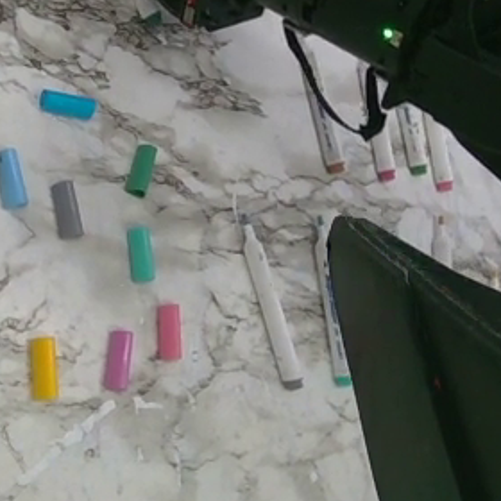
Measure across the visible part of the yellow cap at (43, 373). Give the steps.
Real span ≈ 3.0 cm
Edges: (42, 337), (45, 399)
Span in the image = √((45 - 42)² + (399 - 337)²) = 62 px
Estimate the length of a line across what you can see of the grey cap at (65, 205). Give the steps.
Real span ≈ 3.2 cm
Edges: (60, 181), (72, 239)
Span in the image = √((72 - 60)² + (239 - 181)²) = 59 px
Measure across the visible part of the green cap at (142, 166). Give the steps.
Real span ≈ 3.2 cm
Edges: (134, 195), (149, 146)
Span in the image = √((149 - 134)² + (195 - 146)²) = 51 px
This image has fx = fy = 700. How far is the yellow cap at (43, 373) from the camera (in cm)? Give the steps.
Depth = focal length · real span / span in the image = 700 · 3.0 / 62 = 33.9 cm
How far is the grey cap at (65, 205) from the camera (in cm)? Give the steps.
Depth = focal length · real span / span in the image = 700 · 3.2 / 59 = 38.0 cm
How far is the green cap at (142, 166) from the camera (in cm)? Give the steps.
Depth = focal length · real span / span in the image = 700 · 3.2 / 51 = 43.9 cm
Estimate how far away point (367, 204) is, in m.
0.522
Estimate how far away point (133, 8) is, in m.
0.450
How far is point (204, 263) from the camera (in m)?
0.429
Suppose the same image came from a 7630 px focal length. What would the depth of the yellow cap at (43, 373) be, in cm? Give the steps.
Depth = focal length · real span / span in the image = 7630 · 3.0 / 62 = 369.2 cm
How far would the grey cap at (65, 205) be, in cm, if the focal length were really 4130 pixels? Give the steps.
Depth = focal length · real span / span in the image = 4130 · 3.2 / 59 = 224.0 cm
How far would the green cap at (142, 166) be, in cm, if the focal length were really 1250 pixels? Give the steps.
Depth = focal length · real span / span in the image = 1250 · 3.2 / 51 = 78.4 cm
